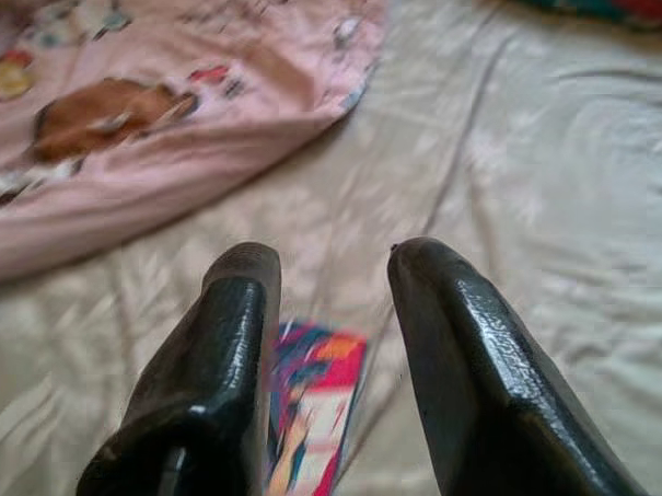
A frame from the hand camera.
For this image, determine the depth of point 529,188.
54.5 centimeters
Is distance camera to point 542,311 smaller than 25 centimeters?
no
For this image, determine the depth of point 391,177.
55.0 centimeters
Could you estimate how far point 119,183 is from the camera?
47.0 centimeters
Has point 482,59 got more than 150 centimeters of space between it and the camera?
no
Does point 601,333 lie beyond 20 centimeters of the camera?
yes
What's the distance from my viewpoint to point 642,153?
59.1 centimeters
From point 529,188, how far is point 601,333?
20.1 centimeters
